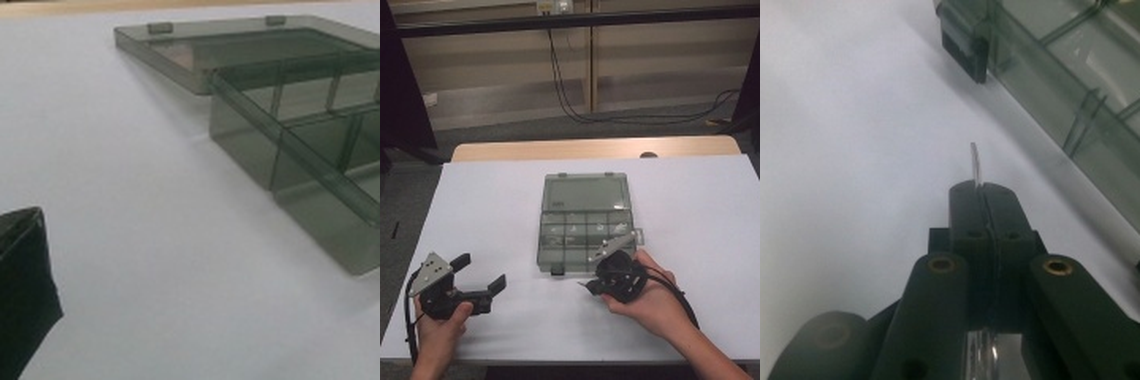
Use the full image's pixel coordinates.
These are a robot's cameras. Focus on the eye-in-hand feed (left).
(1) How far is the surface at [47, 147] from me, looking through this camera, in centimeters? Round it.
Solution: 26 cm.
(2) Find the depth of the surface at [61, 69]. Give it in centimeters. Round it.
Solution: Its depth is about 34 cm.
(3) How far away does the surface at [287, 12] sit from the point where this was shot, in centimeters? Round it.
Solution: It's roughly 50 cm from the lens.
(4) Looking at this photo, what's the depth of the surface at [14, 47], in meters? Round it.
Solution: 0.35 m from the camera.
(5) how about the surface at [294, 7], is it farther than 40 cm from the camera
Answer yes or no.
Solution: Yes
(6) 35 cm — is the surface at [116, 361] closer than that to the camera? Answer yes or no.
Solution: Yes
